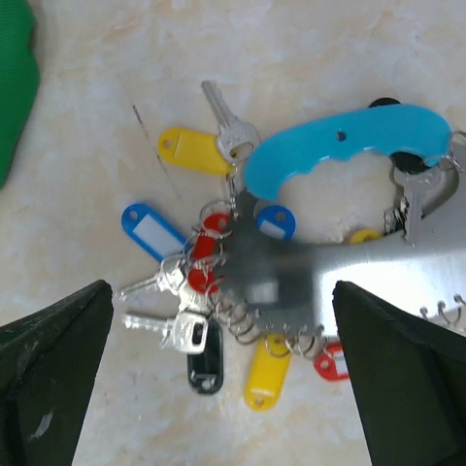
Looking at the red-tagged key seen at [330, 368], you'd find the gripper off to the left in this shot.
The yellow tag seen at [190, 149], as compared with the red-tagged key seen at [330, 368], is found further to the left in the image.
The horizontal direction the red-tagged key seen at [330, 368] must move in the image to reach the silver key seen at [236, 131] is left.
